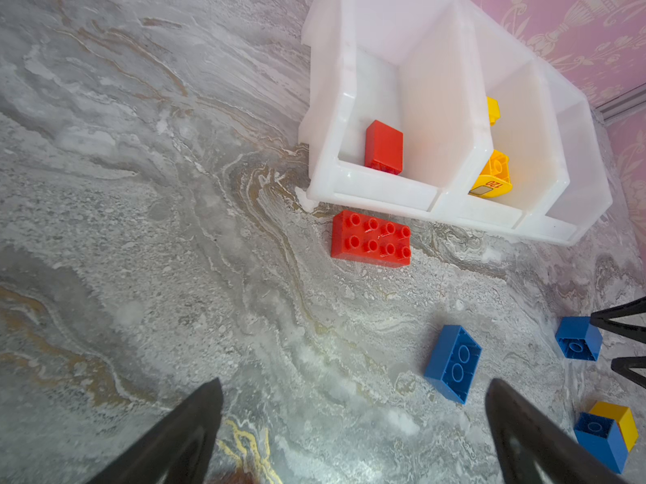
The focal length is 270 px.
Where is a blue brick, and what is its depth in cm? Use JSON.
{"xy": [452, 363], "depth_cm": 22.4}
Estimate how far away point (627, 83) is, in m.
0.60
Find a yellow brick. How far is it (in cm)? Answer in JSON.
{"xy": [604, 409], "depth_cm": 34.3}
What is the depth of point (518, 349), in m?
0.30
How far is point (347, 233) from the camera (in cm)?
20.4
